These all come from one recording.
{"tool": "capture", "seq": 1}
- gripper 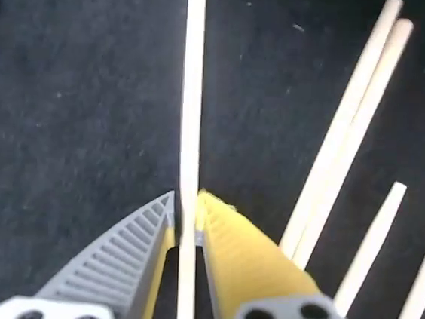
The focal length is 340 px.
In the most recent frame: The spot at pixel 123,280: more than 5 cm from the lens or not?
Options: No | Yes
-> Yes
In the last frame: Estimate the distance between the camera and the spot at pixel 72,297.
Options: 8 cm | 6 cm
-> 8 cm
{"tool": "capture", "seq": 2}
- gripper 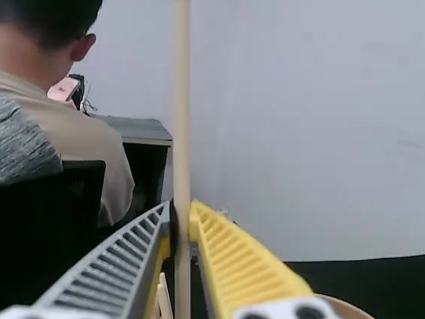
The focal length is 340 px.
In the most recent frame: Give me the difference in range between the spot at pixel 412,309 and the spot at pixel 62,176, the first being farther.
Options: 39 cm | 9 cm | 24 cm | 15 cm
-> 9 cm
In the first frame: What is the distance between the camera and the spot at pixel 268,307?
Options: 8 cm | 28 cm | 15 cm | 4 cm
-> 8 cm
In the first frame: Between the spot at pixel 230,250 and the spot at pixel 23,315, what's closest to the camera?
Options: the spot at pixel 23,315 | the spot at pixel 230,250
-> the spot at pixel 23,315
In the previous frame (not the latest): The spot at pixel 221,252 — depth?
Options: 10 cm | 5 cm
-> 10 cm
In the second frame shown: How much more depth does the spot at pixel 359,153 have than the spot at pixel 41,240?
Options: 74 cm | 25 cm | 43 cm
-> 43 cm
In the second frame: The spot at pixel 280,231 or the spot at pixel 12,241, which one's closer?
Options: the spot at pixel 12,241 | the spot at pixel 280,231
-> the spot at pixel 12,241
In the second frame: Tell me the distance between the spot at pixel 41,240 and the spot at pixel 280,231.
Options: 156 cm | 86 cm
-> 86 cm
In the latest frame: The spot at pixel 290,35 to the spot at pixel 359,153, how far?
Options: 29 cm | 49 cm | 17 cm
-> 49 cm
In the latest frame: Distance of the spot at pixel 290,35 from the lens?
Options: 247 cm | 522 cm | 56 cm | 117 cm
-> 117 cm
